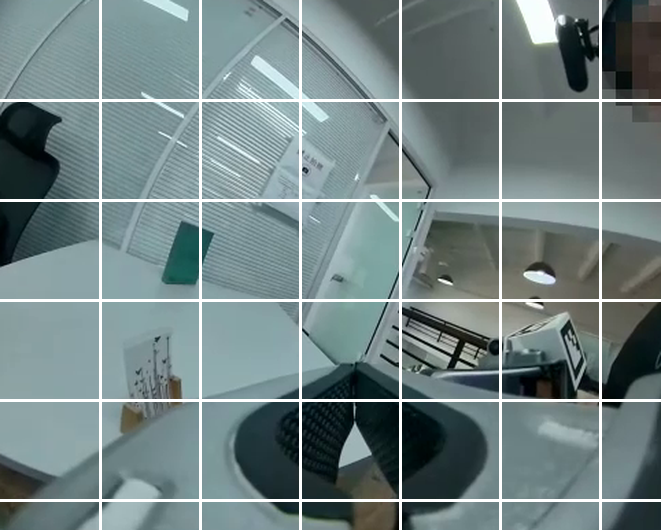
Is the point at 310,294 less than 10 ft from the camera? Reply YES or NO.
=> YES
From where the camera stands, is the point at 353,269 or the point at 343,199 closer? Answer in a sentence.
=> The closer one is the point at 343,199.
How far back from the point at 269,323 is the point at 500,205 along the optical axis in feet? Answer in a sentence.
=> My estimate is 2.3 ft.
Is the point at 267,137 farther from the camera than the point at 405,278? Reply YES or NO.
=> NO
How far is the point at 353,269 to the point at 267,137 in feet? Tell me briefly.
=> Roughly 5.0 ft in a straight line.
